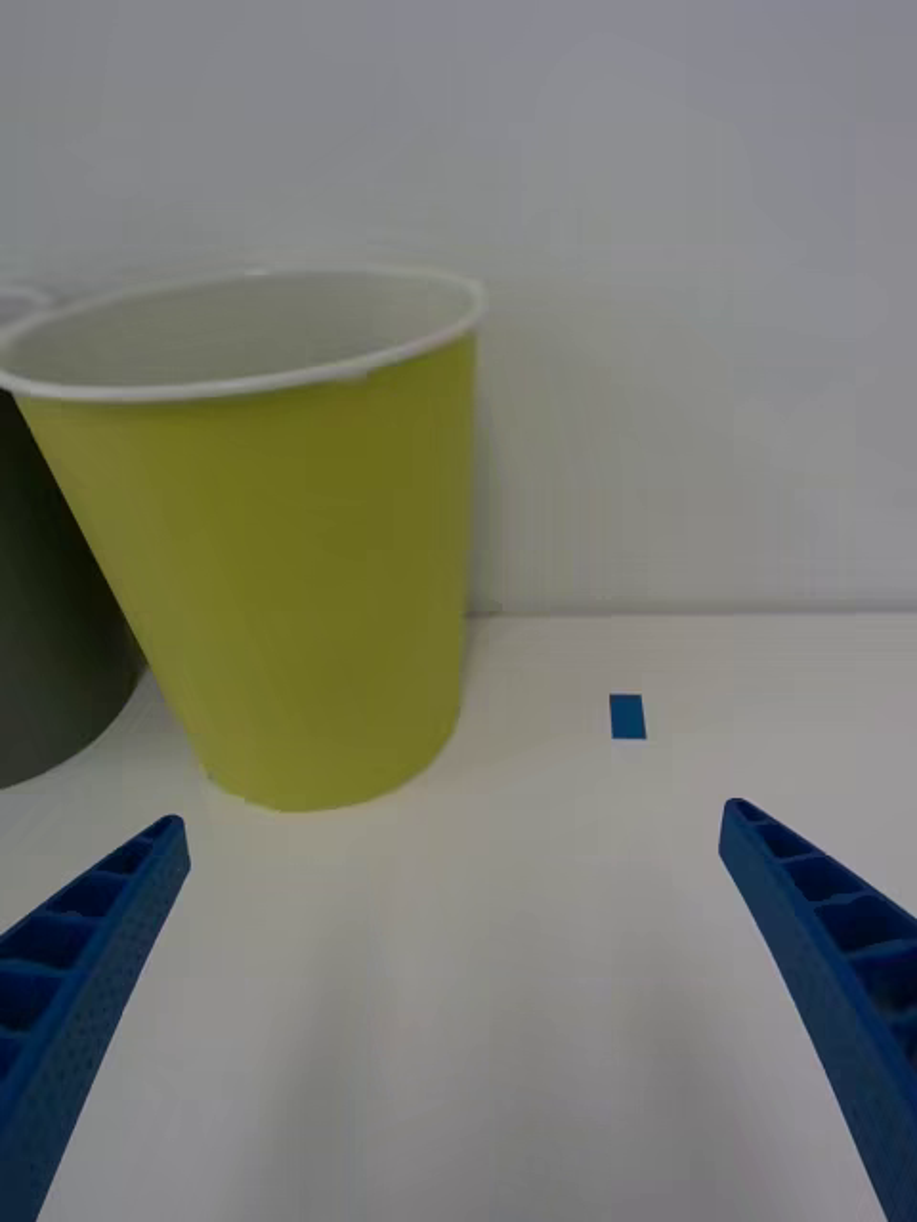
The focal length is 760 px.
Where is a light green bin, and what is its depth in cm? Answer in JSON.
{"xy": [285, 533], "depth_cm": 27.8}
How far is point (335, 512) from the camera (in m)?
0.280
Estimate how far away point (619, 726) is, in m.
0.423
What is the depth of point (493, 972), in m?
0.307
